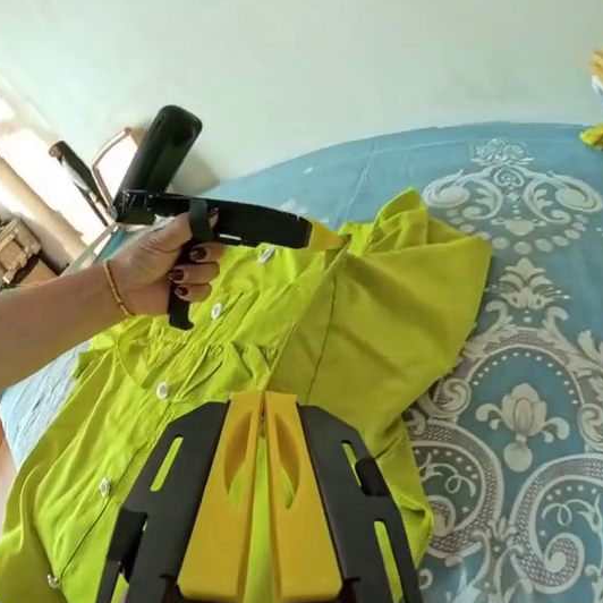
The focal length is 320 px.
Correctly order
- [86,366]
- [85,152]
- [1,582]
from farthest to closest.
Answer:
[85,152]
[86,366]
[1,582]

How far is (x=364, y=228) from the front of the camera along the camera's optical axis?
1.543 feet

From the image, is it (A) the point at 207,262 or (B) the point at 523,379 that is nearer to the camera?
(B) the point at 523,379

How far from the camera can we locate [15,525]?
12.25 inches

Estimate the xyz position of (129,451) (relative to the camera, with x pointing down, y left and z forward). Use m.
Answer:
(0.180, 0.220, 0.333)

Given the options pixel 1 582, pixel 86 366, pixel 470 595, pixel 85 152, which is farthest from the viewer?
pixel 85 152

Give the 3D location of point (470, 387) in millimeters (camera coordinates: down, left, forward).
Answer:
(60, -138, 234)

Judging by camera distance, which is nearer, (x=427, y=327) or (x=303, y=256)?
(x=427, y=327)

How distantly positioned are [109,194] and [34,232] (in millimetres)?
1680

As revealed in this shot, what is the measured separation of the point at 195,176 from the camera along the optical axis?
47.26 inches

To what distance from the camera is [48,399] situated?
0.612 metres

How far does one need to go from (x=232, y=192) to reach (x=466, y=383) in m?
0.907

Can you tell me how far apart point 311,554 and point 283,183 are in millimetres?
842

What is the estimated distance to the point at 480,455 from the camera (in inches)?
7.48

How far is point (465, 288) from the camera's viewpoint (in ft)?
0.970

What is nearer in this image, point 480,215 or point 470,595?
point 470,595

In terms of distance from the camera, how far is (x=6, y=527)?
11.99 inches

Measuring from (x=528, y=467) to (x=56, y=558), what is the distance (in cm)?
52.8

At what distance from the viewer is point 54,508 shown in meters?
0.304

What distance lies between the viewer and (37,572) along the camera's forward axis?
0.733ft

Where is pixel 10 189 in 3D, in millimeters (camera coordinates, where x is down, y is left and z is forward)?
(-1097, 2174, 1856)

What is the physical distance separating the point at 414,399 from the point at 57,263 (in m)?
3.354

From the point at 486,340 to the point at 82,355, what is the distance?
2.344 feet
